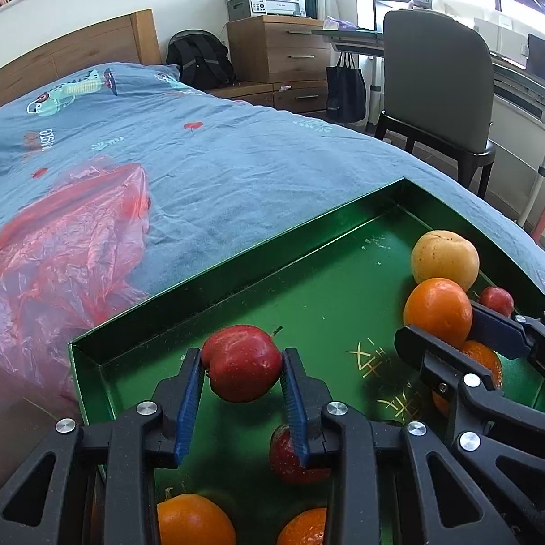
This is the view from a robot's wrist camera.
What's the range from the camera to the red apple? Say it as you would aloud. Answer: four inches
